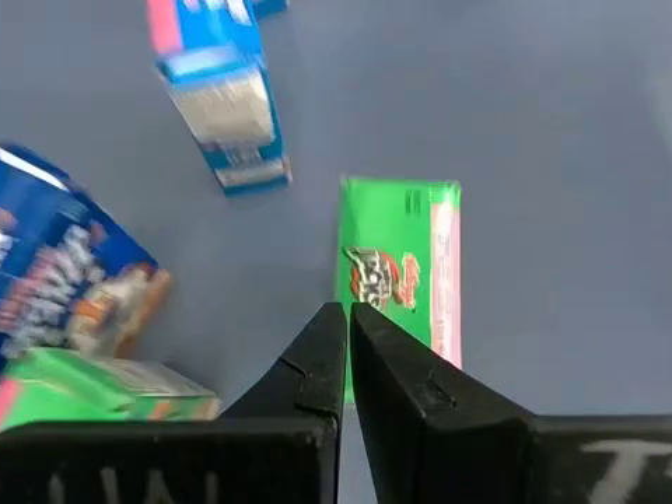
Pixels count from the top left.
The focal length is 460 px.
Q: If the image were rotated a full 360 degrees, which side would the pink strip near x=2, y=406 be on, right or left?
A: left
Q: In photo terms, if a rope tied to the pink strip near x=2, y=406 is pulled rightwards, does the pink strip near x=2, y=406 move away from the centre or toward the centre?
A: toward the centre
